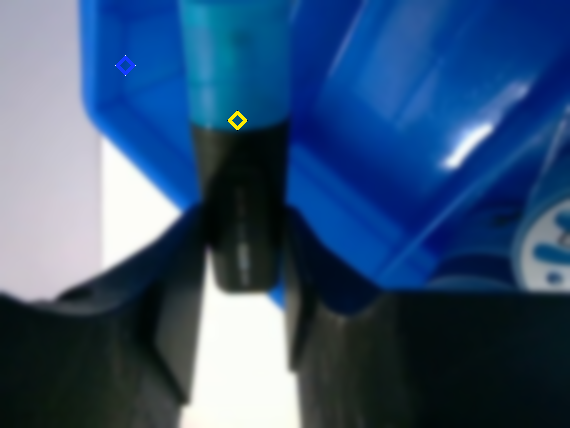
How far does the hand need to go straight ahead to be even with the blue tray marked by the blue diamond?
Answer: 9.9 cm
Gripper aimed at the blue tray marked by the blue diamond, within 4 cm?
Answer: Nope
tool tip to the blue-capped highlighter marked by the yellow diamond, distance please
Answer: 4.8 cm
